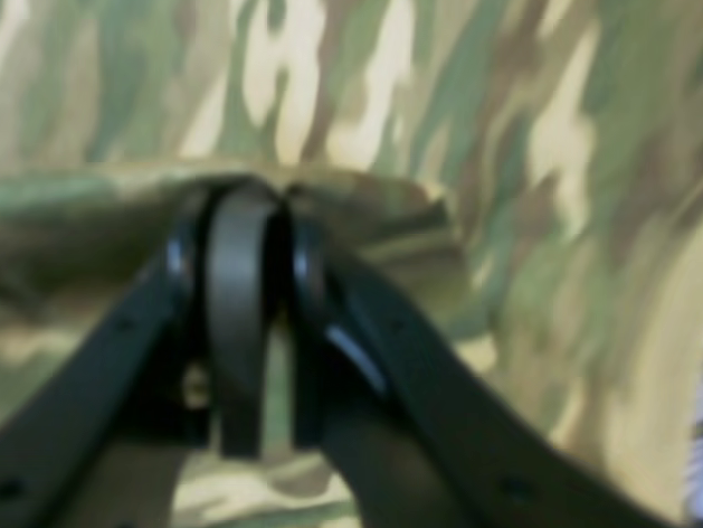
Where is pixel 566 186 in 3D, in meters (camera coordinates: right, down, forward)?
(0.061, -0.022, 0.188)

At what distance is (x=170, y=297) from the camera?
0.086 m

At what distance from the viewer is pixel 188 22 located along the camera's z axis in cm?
18.6

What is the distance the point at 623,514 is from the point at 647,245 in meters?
0.148

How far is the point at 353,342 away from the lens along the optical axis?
3.29 inches

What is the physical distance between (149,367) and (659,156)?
168 mm

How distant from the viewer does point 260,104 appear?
0.185m

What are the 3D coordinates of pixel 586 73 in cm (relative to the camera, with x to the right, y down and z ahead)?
(6.7, -5.5, 19.0)

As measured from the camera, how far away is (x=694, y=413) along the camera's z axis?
0.190 m

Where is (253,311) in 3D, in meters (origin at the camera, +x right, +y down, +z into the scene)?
(-0.015, 0.007, 0.091)

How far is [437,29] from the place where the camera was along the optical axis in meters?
0.187

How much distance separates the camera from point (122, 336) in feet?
0.255

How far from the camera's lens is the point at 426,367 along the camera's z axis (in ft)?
0.249

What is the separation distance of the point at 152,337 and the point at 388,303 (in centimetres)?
3.3

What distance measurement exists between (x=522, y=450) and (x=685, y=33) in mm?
174

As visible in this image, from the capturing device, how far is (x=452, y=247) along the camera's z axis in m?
0.184

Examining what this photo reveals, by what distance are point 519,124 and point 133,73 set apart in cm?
11.8

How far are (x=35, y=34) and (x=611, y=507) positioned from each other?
0.202 meters
